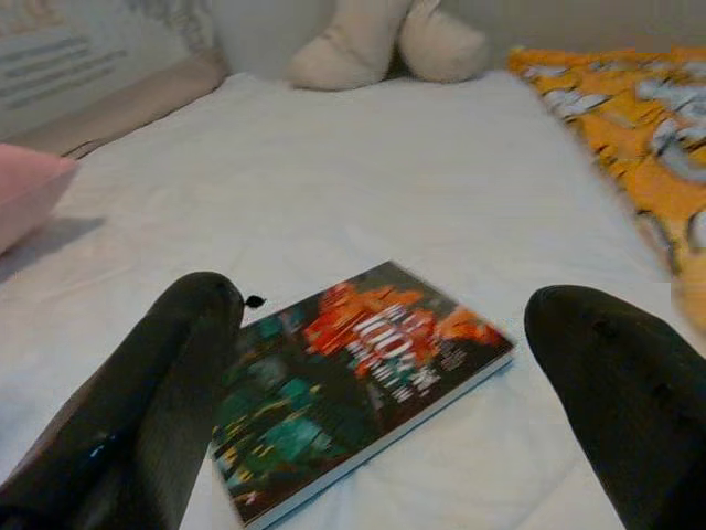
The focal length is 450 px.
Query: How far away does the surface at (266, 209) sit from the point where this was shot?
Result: about 530 mm
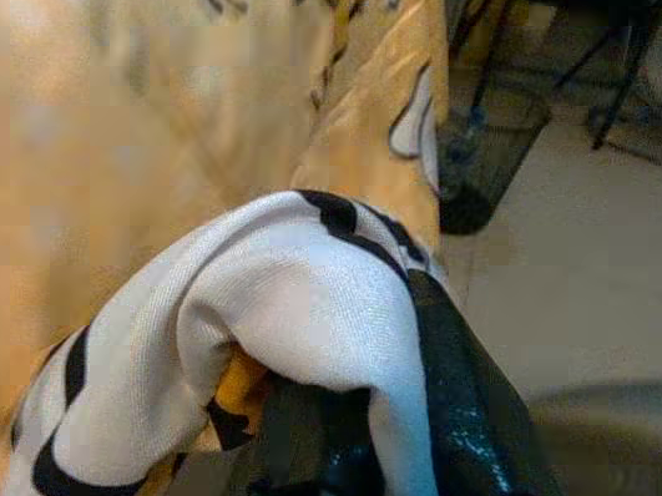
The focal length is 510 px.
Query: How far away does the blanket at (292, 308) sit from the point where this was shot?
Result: about 63 mm
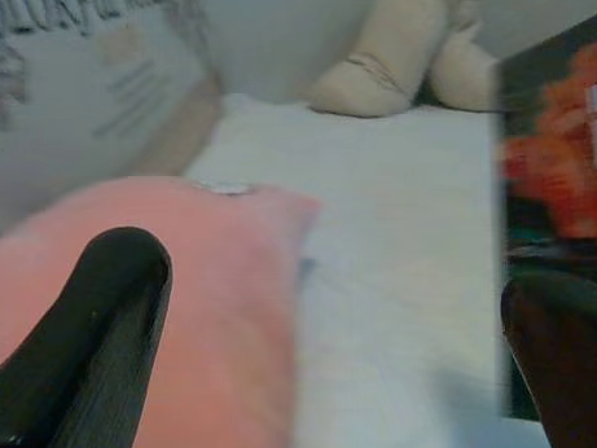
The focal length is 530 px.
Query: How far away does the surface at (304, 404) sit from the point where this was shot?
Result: about 397 mm
